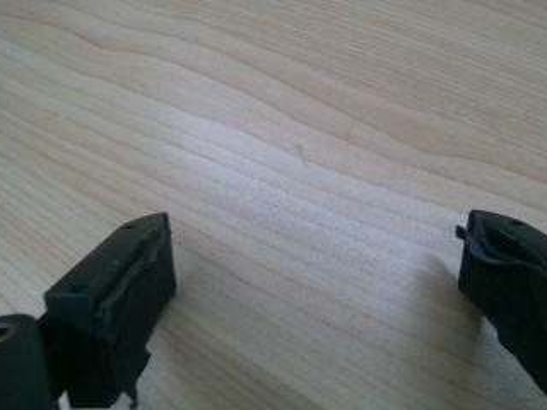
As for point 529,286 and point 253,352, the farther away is point 253,352.
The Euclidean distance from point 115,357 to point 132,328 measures 0.7 centimetres.
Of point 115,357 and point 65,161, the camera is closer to point 115,357.
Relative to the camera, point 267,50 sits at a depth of 14.7 centimetres.
